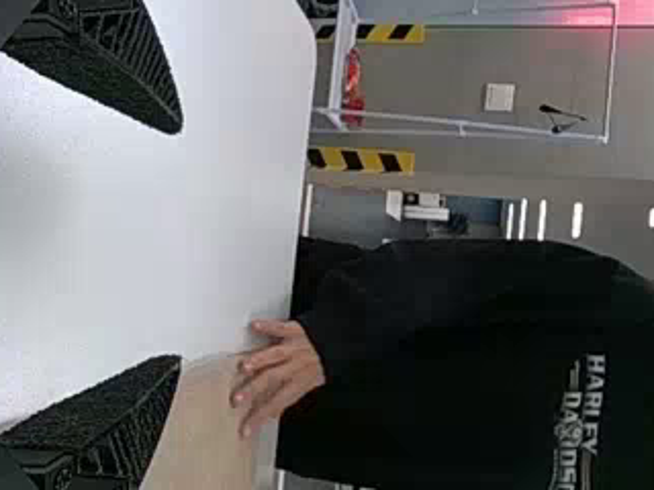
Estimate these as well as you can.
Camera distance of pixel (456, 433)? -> 60.9 centimetres
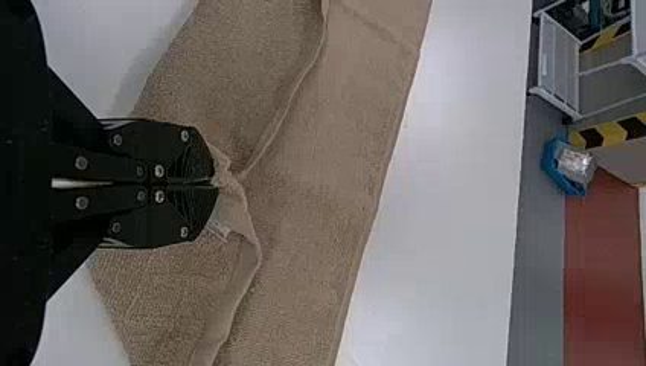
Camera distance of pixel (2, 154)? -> 10.2 centimetres
